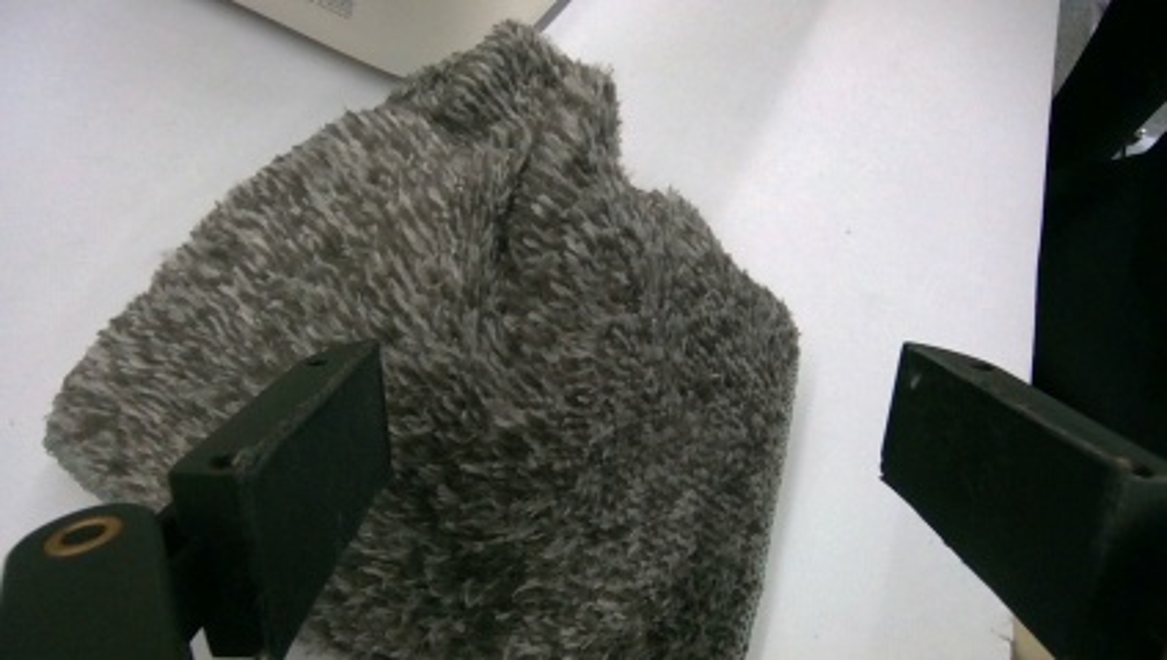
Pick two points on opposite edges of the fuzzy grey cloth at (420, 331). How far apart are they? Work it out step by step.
Actual size ≈ 14.1 cm
Opposite edges: (226, 198), (764, 568)
Size in pixels = √((764 − 226)² + (568 − 198)²) = 653 px
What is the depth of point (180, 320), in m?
0.12
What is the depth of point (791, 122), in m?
0.23
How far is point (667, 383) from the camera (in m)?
0.11
